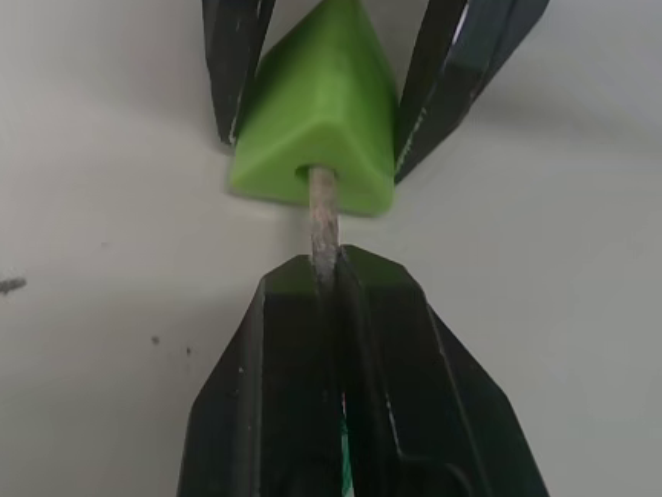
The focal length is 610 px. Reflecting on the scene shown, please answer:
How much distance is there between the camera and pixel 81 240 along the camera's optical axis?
0.349ft

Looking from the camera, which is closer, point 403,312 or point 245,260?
point 403,312

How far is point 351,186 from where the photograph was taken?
0.356 ft

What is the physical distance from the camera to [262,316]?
7.2cm

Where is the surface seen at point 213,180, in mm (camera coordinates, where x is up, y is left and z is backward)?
(13, 23, -115)

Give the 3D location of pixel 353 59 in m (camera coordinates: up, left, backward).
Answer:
(0.033, -0.004, -0.104)

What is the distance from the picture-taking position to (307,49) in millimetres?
107

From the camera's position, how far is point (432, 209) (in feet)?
0.405

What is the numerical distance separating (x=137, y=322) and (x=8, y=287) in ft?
0.078

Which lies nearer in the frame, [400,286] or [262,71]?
[400,286]

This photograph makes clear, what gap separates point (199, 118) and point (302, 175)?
0.026 meters

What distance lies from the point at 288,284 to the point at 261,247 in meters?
0.032

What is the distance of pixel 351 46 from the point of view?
0.105 metres

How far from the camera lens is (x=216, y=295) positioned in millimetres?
108

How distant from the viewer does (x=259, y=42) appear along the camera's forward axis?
10.3cm

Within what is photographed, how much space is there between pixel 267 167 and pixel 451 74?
0.035 meters

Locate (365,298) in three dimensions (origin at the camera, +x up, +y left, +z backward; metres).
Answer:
(-0.006, -0.004, -0.076)

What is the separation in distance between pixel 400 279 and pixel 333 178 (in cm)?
3.1

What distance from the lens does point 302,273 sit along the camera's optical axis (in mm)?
86
